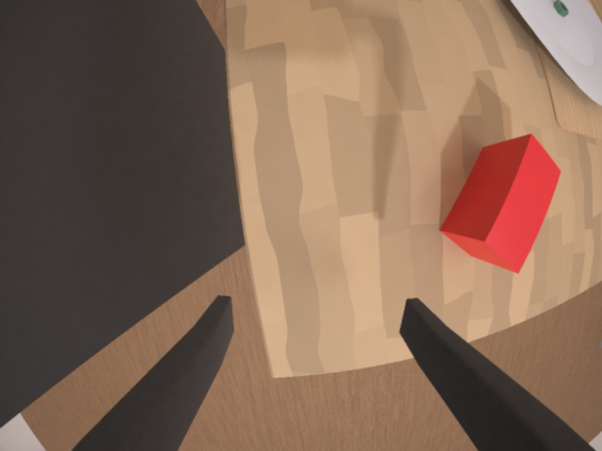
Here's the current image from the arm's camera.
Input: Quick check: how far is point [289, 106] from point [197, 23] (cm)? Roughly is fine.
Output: 69
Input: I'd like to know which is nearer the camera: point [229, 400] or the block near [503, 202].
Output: block near [503, 202]
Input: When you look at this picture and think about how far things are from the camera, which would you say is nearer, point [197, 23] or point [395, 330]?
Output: point [395, 330]
